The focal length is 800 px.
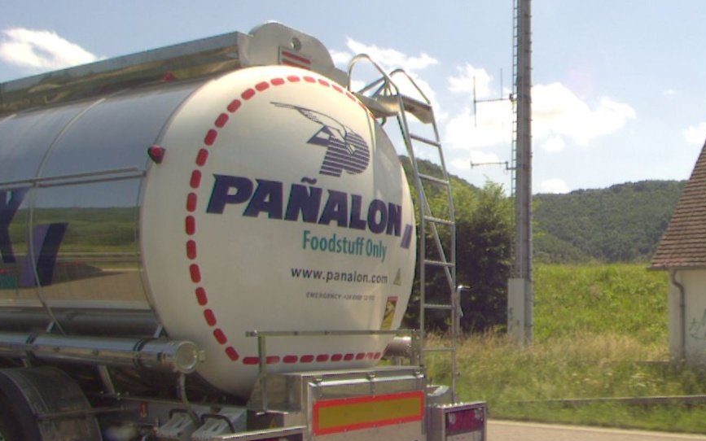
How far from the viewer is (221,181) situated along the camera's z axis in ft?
15.5

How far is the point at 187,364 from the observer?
456 centimetres

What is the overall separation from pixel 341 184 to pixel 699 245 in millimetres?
15283

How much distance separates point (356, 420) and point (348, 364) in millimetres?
623

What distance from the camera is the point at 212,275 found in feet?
16.1

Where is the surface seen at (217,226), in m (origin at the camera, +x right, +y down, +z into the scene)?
(-0.73, 0.04, 4.75)

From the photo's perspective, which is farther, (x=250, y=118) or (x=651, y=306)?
(x=651, y=306)

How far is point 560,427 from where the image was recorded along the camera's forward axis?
452 inches

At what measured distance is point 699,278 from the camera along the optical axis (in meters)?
17.9

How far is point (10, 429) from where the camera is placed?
5.51 meters

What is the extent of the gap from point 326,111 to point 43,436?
2571 millimetres

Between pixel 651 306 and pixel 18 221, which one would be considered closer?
pixel 18 221

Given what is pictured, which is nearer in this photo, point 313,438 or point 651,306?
point 313,438

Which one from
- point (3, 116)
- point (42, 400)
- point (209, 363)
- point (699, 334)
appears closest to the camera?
point (209, 363)

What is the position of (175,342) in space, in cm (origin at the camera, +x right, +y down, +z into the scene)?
(-116, 81, 568)

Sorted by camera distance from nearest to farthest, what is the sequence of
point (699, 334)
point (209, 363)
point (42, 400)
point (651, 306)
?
1. point (209, 363)
2. point (42, 400)
3. point (699, 334)
4. point (651, 306)

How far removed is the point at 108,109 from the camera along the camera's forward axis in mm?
5850

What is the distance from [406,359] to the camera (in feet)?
18.6

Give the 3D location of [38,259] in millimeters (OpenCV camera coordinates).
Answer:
(-1985, 267, 5739)

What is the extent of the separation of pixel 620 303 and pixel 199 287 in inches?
1120

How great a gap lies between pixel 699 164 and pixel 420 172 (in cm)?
1684

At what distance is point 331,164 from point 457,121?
143 cm

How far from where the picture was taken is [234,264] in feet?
16.0
